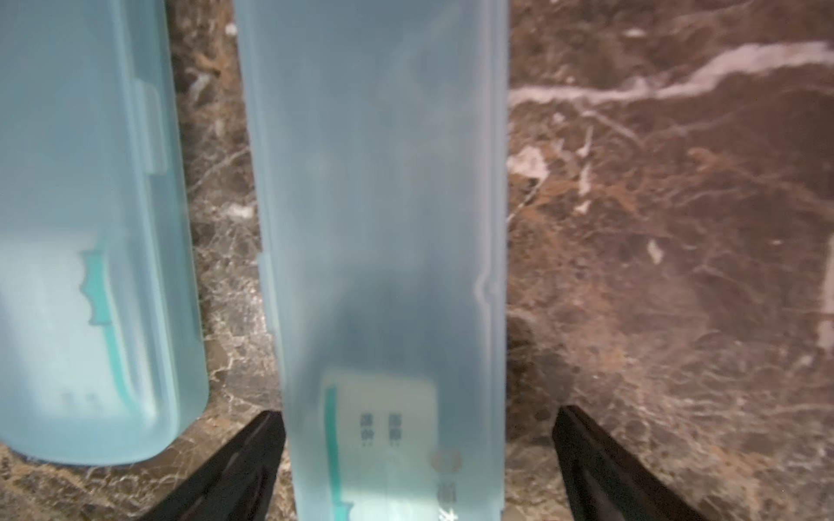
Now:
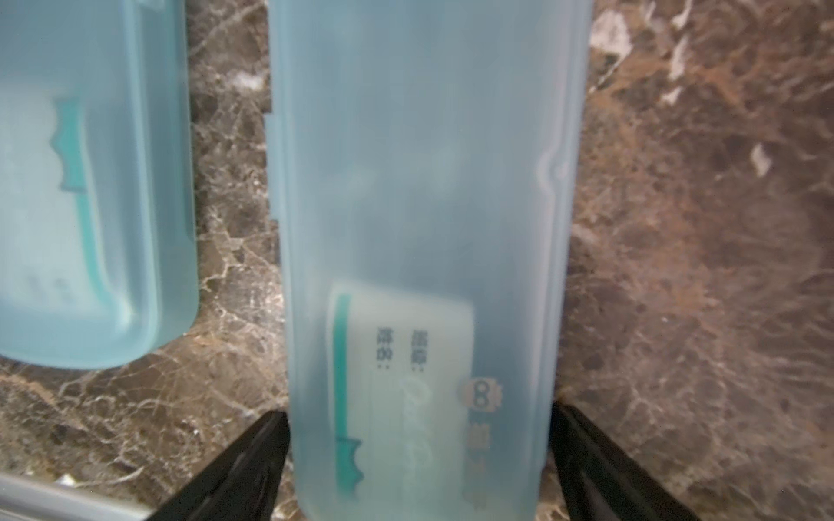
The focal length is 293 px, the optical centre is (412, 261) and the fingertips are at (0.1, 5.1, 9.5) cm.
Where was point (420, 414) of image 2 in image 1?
[400, 479]
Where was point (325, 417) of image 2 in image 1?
[323, 485]
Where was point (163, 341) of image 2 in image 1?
[182, 430]
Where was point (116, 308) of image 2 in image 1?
[141, 411]
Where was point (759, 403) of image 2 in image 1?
[676, 435]
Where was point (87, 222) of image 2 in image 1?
[113, 345]
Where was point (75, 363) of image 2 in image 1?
[108, 459]
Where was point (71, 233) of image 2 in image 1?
[100, 354]
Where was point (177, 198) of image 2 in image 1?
[187, 312]
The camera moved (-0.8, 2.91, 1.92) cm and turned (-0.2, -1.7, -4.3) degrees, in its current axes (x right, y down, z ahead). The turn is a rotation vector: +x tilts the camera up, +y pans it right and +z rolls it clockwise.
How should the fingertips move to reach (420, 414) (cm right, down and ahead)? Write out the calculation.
In image 1: (400, 479)
Lens distortion: small, but non-square pixels can throw off triangulation
Depth by eye: about 8.8 cm
Right of the camera: about 0.2 cm
Down from the camera: about 4.3 cm
Offset = (right, down, depth) - fingertips = (0.2, 4.3, 8.8) - (0.1, 5.1, 9.5) = (0.1, -0.8, -0.7) cm
Between the fingers? yes
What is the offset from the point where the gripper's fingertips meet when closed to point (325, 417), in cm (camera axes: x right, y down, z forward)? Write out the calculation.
In image 1: (323, 485)
Lens distortion: small, but non-square pixels can throw off triangulation
Depth by eye: about 9.1 cm
Right of the camera: about -2.7 cm
Down from the camera: about 4.5 cm
Offset = (right, down, depth) - fingertips = (-2.7, 4.5, 9.1) - (0.1, 5.1, 9.5) = (-2.8, -0.6, -0.4) cm
Between the fingers? maybe
